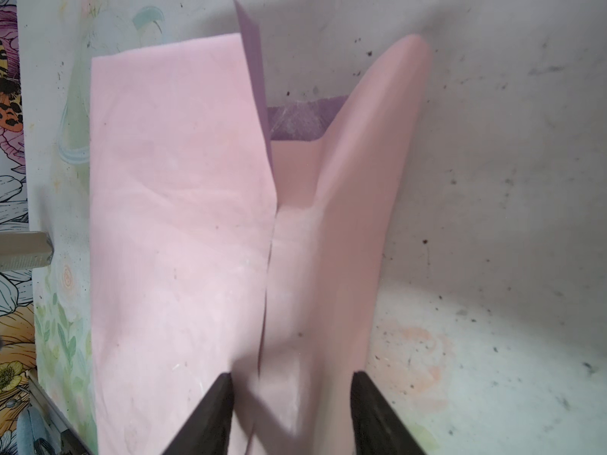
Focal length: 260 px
**Question:** Does point (x=535, y=280) fall at a range of less than 20 cm from the camera?
**Answer:** Yes

**Question:** depth of point (x=538, y=171)
Reply in plain English.
**Answer:** Roughly 10.9 cm from the viewpoint.

**Question:** If you measured straight from point (x=532, y=348) to point (x=437, y=135) with a ruler, what would you get? Reply in plain English.
**Answer:** Roughly 9.6 cm.

**Question:** depth of point (x=149, y=257)
Reply in plain English.
**Answer:** 10.8 cm or so.

**Question:** the depth at point (x=193, y=342)? Reply in plain English.
**Answer:** Looks like 9.8 cm.

**Question:** the depth at point (x=145, y=344)? Reply in plain English.
**Answer:** Roughly 11.4 cm from the viewpoint.

**Question:** Distance of point (x=532, y=348) from the lens? Reply in plain English.
**Answer:** I'd say 10.9 cm.

